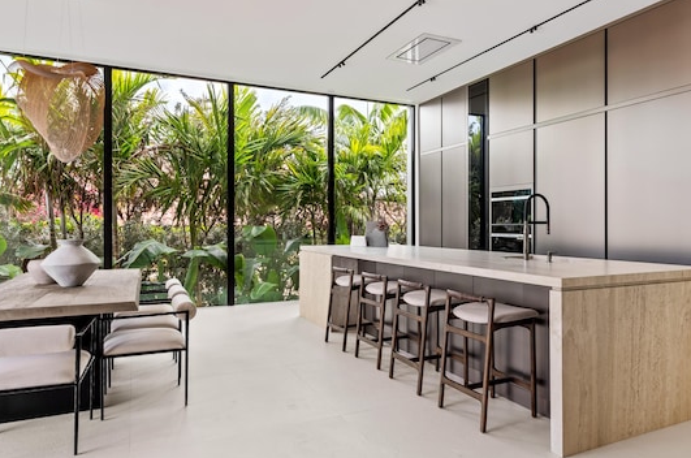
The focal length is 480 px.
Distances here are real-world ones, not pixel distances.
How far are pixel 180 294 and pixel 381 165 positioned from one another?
4683mm

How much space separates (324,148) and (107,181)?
9.24 feet

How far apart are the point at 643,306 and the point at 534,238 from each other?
3.01m

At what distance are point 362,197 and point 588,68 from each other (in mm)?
3576

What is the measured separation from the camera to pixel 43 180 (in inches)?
214

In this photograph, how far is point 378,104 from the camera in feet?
24.4

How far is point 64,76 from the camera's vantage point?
2910 mm

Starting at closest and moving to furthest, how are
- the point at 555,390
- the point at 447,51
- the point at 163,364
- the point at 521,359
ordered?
the point at 555,390, the point at 521,359, the point at 163,364, the point at 447,51

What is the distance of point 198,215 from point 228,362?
2.82m

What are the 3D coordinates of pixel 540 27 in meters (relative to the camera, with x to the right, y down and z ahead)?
(1.88, -1.94, 4.54)

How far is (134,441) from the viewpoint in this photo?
253 cm

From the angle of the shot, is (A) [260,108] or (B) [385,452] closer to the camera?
(B) [385,452]

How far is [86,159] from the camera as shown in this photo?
5.66 m

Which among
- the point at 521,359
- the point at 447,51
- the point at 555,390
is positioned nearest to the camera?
the point at 555,390

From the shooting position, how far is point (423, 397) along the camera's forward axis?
3.06 meters

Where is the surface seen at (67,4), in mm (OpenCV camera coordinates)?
(-2303, -1863, 4086)

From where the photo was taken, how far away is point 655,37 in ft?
13.3

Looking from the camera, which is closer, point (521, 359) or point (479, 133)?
point (521, 359)

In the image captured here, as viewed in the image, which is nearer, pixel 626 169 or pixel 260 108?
pixel 626 169

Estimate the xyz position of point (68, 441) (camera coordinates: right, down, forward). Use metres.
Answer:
(-1.41, 1.08, 2.56)

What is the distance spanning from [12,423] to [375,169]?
5493 mm

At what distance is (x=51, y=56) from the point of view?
5348mm

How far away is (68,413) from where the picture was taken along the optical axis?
294cm
